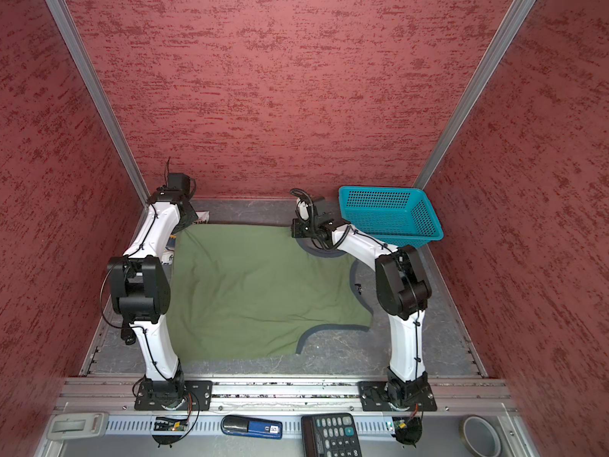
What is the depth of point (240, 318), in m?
0.88
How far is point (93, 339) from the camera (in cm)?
90.0
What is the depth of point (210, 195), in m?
1.27
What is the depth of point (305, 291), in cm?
96.9
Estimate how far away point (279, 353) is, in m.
0.82
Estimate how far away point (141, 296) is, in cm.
52.5
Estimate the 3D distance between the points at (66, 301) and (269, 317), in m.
0.58
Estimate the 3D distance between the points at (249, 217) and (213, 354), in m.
0.56
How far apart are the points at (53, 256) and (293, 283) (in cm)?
71.6
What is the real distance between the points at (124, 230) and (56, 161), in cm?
40.2
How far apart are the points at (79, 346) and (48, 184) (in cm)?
49.0
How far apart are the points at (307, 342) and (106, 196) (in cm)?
83.5
